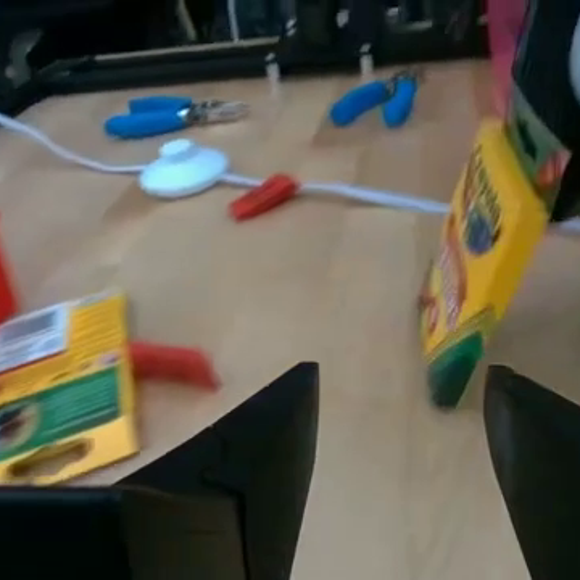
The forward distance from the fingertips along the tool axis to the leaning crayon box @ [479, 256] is 8.8 centimeters.
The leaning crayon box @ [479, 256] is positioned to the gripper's right.
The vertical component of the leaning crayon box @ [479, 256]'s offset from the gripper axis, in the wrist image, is 0.3 centimeters up.
